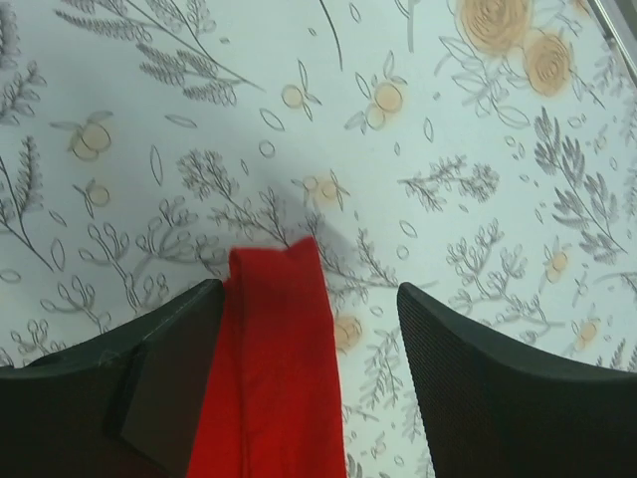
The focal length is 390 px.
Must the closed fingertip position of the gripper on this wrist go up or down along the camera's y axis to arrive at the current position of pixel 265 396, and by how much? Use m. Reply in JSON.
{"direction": "down", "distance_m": 0.049}

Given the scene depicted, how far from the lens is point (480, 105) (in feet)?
0.586

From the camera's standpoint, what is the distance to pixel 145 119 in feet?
0.455

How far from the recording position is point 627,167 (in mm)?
216

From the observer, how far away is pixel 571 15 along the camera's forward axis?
0.602 feet

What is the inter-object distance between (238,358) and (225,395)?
17 millimetres

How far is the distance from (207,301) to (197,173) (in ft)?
0.164

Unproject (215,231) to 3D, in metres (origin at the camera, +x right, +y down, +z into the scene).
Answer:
(-0.038, -0.004, 0.155)

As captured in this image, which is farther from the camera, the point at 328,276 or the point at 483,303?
the point at 483,303

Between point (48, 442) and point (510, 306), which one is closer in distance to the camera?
point (48, 442)

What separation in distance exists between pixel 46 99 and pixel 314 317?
12.6 centimetres

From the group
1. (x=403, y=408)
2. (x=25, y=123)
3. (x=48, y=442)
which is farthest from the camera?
(x=403, y=408)

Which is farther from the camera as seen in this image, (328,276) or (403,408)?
(403,408)

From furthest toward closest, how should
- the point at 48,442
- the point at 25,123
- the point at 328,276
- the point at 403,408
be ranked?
the point at 403,408 > the point at 328,276 > the point at 25,123 > the point at 48,442

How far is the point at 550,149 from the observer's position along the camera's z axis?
197 mm

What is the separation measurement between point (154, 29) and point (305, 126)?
0.063m

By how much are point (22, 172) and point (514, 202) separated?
0.694 feet

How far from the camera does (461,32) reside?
0.551 ft

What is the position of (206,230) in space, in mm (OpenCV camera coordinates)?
(-41, -5, 154)

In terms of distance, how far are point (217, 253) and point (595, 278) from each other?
21.9cm

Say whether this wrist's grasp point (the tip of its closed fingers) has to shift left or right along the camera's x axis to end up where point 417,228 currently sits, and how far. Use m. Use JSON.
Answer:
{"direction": "right", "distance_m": 0.051}

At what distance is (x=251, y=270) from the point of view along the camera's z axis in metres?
0.156

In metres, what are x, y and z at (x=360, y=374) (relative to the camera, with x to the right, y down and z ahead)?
(0.025, 0.065, 0.191)

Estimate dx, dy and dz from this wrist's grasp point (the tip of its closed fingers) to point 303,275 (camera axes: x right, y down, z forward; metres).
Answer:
(-0.002, -0.004, 0.014)

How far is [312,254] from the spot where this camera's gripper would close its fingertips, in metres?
0.021

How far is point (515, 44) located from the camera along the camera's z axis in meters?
0.177

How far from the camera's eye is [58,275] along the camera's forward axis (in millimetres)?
141
